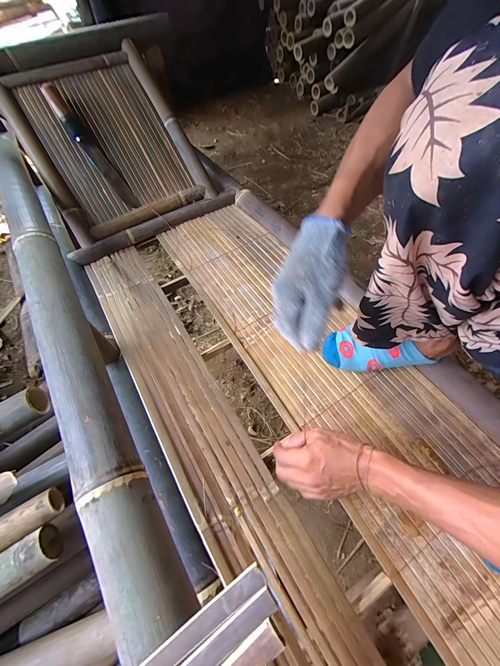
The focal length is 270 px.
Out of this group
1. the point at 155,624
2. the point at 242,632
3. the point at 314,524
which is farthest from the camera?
the point at 314,524

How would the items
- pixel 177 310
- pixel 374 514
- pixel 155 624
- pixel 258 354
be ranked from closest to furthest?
pixel 155 624 < pixel 374 514 < pixel 258 354 < pixel 177 310

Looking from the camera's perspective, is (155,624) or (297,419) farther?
(297,419)

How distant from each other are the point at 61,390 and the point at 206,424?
8.52 inches

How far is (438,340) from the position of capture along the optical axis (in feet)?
1.370

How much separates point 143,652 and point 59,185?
87.6cm

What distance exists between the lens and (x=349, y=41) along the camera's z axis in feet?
4.805

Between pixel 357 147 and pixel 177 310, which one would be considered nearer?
pixel 357 147

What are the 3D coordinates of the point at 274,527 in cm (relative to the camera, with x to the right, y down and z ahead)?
(3.4, 27.6, 38.8)

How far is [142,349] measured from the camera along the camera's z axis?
1.819ft

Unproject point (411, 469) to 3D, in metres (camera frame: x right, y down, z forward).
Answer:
(0.176, 0.149, 0.300)

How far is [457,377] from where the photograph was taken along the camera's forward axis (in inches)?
19.43

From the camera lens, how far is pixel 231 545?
37.8 centimetres

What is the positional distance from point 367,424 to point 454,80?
43.1cm

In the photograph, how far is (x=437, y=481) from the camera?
28.0 cm

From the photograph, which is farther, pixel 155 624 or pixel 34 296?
pixel 34 296

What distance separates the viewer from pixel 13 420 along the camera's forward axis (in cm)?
51.2

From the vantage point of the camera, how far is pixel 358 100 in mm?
1663

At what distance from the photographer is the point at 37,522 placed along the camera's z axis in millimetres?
430

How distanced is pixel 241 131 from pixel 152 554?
2.064 metres

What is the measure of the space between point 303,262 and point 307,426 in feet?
0.969

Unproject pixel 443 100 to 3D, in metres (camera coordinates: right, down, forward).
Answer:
(0.116, -0.139, 0.164)

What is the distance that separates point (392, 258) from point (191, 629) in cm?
34.7
